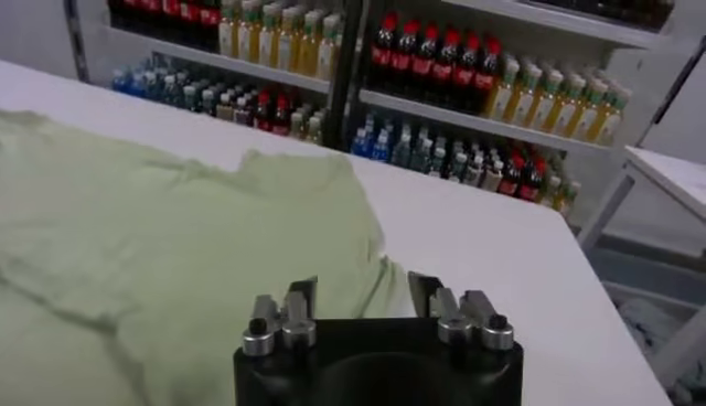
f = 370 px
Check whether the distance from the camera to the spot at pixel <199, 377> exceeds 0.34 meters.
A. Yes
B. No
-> B.
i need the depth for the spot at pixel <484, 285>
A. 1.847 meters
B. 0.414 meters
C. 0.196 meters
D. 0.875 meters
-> B.
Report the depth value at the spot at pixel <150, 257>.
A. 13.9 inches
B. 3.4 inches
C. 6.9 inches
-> A.
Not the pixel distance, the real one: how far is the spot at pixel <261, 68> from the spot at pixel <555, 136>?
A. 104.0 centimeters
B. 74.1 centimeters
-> A.
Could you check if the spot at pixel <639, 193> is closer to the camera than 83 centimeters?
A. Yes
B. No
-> B.
